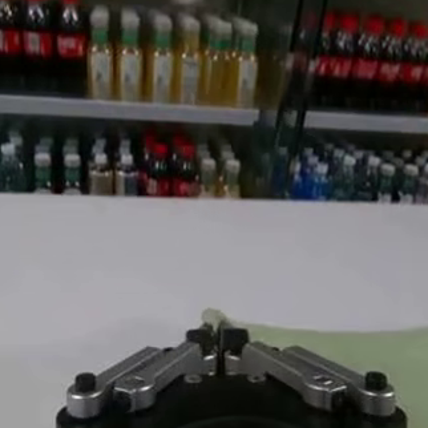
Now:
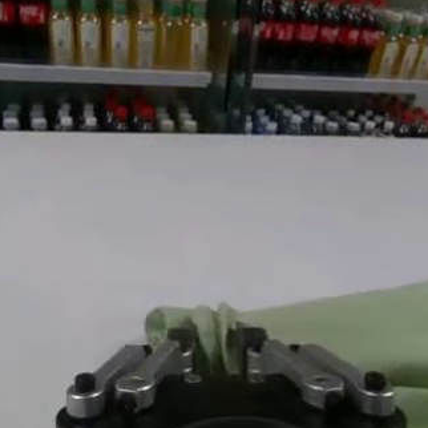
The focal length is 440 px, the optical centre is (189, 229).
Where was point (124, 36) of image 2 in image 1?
[166, 70]
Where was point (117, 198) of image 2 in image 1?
[169, 305]
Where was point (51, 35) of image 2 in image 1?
[89, 68]
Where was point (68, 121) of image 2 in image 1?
[102, 159]
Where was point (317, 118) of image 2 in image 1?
[371, 160]
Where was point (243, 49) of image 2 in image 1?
[296, 86]
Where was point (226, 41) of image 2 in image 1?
[277, 77]
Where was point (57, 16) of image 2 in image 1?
[97, 49]
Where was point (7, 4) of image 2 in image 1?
[45, 36]
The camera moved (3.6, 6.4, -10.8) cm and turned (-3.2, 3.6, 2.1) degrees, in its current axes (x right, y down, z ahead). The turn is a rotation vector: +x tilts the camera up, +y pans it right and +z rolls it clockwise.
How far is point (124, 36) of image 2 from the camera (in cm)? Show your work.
In image 1: (166, 70)
Lens distortion: small
Corrected for the turn = (166, 70) rotated by (3.2, -3.6, -2.1) degrees = (131, 42)
Shift in x = 131 − 124 = 7 px, too small to triangulate
Estimated depth ≈ 114.9 cm
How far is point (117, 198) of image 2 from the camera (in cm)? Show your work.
In image 1: (169, 305)
Lens distortion: small
Corrected for the turn = (169, 305) rotated by (3.2, -3.6, -2.1) degrees = (144, 281)
Shift in y = 281 − 198 = 83 px
Pixels from centre = 281 − 229 = 52 px
Depth = (focal length × move down − pixels from centre × move ahead) / shift = (440 × 6.4 − 52 × (-10.8)) / 83 = (2816 − (-561.6)) / 83 = 3377.6 / 83 = 40.7 cm
